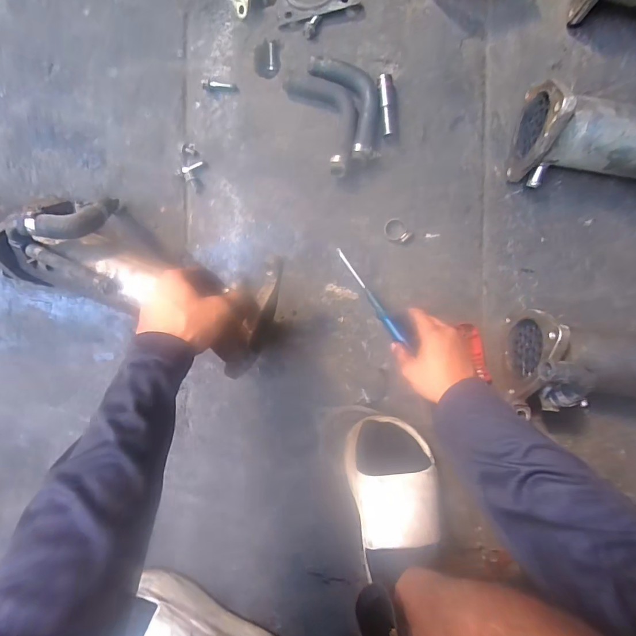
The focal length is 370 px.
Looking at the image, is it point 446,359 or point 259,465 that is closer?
point 446,359

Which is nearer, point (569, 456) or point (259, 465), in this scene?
point (569, 456)

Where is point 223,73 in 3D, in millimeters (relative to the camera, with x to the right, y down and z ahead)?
(-131, -339, 507)

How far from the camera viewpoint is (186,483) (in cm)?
53.5

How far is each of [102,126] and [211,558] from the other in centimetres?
64.2

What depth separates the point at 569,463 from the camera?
12.61 inches

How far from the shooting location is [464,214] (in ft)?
1.71

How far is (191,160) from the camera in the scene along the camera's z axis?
20.26 inches

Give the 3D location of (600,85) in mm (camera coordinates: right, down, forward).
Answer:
(383, -315, 496)

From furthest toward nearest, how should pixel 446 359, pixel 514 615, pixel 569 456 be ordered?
pixel 446 359 > pixel 569 456 > pixel 514 615

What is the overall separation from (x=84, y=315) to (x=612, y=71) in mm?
805

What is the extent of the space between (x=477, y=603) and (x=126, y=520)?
23.7cm

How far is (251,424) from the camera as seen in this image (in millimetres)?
547

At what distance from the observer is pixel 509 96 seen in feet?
1.63

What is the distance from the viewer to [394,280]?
52.3 cm

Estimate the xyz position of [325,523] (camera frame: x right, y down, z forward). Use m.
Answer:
(0.011, 0.304, 0.542)

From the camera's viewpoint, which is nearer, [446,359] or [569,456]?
[569,456]

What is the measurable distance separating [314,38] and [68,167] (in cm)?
38.7

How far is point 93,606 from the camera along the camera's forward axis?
0.21 m

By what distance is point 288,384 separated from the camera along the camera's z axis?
1.767 feet

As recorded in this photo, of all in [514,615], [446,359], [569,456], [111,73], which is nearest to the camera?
[514,615]

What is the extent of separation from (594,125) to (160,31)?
568mm

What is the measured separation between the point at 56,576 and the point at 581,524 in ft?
1.20
